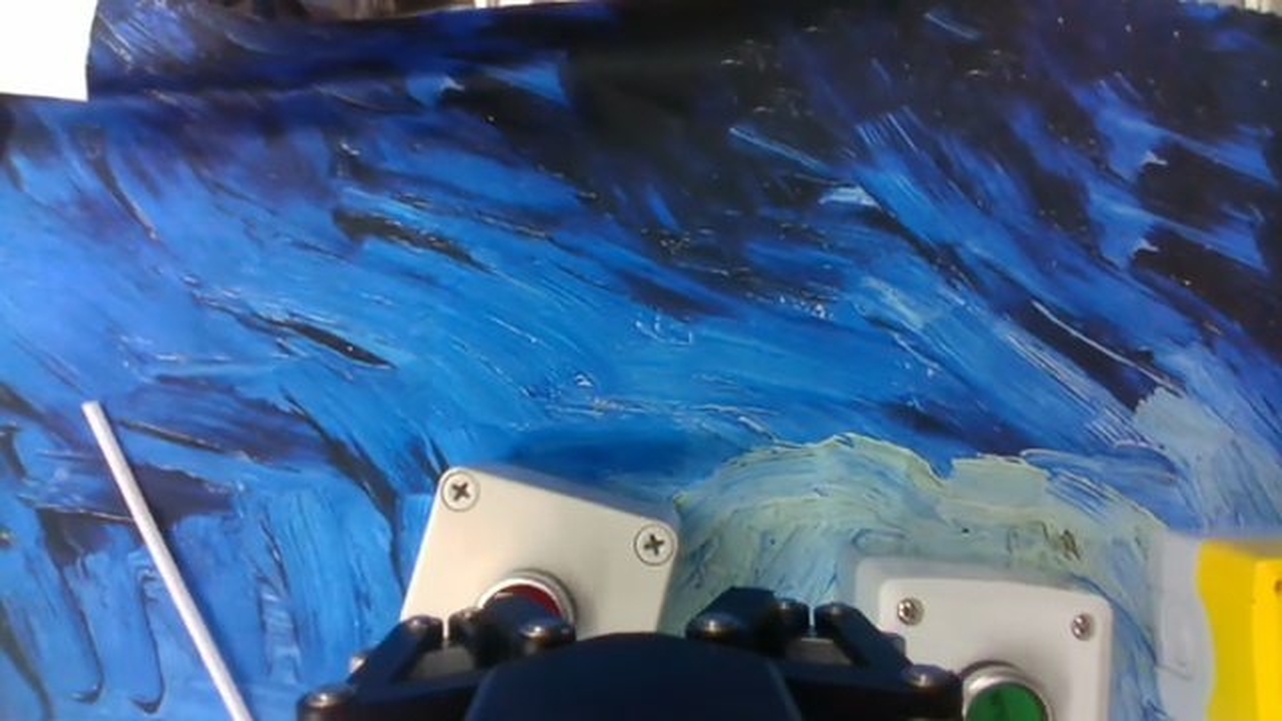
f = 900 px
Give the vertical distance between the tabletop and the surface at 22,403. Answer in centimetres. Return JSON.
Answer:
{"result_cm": 0}
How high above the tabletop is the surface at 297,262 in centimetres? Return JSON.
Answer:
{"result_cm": 0}
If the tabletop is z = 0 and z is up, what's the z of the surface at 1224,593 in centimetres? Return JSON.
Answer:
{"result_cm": 5}
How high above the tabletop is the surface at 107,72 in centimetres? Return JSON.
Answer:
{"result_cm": 3}
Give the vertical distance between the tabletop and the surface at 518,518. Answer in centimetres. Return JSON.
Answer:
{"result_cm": 8}
